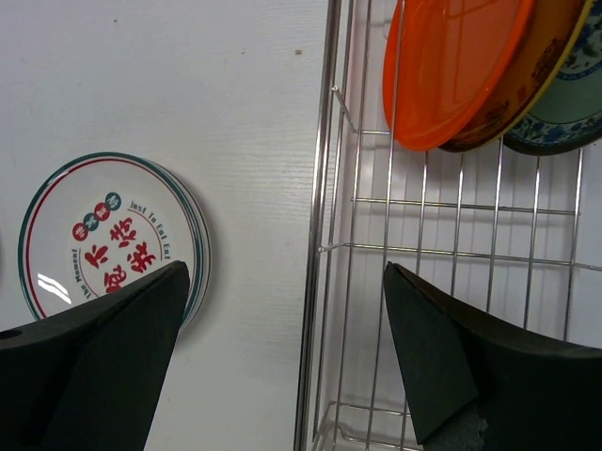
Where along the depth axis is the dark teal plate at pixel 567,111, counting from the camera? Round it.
9 in

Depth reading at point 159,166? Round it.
13 in

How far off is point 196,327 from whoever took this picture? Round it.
14 in

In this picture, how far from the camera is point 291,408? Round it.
14 in

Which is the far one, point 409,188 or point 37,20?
point 37,20

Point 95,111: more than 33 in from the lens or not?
no

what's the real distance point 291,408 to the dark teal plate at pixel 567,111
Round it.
13 in

